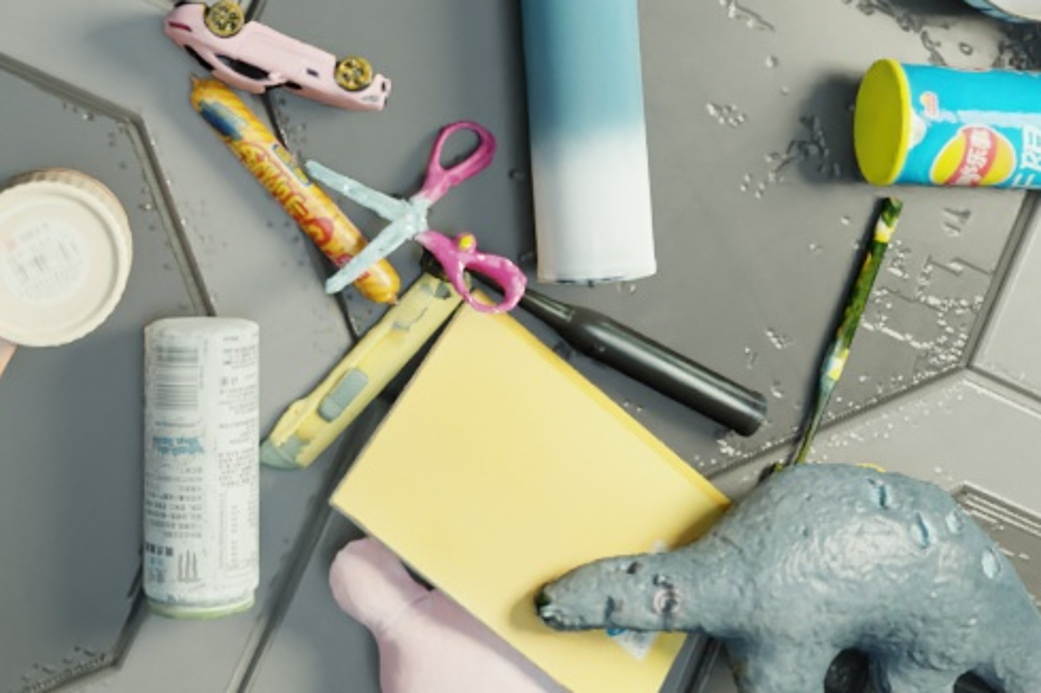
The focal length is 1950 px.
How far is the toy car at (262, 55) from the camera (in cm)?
101.1
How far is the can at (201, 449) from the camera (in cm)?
99.8
